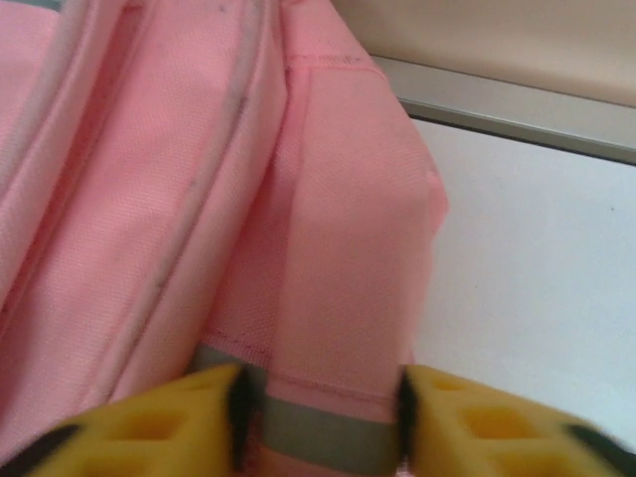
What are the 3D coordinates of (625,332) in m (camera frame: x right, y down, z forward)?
(0.098, 0.029, 0.123)

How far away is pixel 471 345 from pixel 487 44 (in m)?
0.117

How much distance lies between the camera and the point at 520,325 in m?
0.126

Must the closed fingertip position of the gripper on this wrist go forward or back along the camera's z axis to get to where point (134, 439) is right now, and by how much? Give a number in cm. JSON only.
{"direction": "back", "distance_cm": 3.0}

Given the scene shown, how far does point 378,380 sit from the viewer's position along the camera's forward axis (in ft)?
0.239

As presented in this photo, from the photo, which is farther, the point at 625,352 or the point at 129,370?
the point at 625,352

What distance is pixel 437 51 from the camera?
0.161 meters

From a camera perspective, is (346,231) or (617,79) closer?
(346,231)

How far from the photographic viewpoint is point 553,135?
14.7 centimetres

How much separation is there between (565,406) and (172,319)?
0.383ft

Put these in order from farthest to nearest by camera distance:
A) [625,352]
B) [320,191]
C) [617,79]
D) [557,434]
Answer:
1. [617,79]
2. [625,352]
3. [320,191]
4. [557,434]

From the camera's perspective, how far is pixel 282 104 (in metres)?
0.091

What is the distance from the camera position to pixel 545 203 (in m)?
0.137

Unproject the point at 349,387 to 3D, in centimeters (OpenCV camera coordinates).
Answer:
(0.6, 2.7, 7.2)

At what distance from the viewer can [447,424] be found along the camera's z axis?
0.211 ft

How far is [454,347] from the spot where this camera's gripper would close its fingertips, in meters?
0.053

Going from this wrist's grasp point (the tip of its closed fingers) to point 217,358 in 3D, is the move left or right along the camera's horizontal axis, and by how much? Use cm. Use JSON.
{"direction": "left", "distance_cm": 2.3}

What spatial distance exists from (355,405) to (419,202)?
44 mm

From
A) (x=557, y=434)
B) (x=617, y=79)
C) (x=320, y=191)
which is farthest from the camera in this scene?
(x=617, y=79)

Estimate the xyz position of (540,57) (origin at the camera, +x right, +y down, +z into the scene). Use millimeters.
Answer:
(88, -72, 153)

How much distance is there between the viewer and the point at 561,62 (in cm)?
15.2

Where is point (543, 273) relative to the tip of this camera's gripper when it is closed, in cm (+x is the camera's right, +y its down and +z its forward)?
(7.4, -2.3, 3.6)

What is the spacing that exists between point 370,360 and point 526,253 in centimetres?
8.7

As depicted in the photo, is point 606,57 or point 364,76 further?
point 606,57

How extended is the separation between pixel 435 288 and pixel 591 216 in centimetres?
6.1

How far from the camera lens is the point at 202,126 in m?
0.081

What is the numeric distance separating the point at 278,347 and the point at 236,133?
4.4cm
